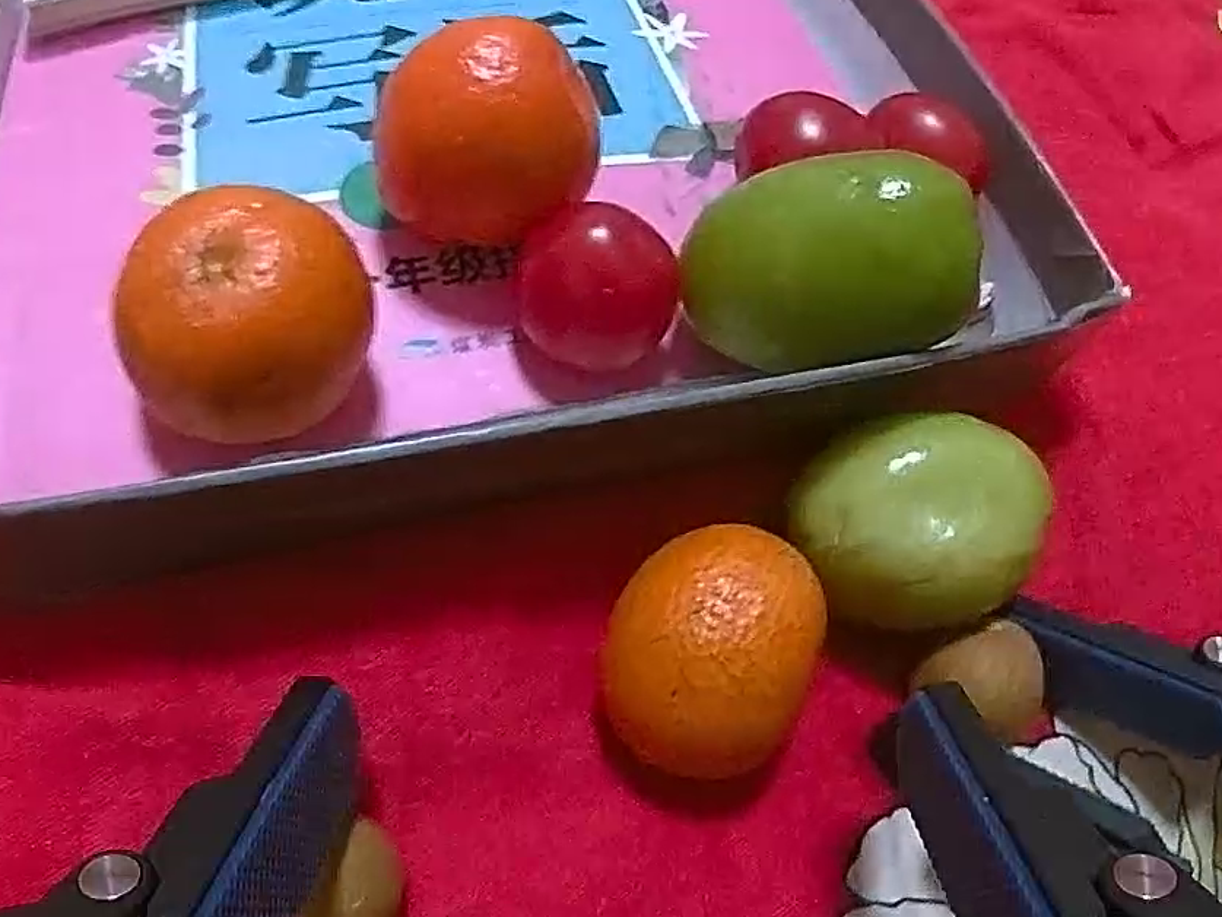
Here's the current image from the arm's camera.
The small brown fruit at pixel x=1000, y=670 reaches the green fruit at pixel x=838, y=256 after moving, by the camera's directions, 32 mm to the left, 69 mm up and 8 mm back.
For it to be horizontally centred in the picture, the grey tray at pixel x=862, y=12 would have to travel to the left.
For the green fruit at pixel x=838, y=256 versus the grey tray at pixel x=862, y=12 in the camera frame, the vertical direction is down.
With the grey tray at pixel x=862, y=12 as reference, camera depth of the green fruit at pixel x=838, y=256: closer.
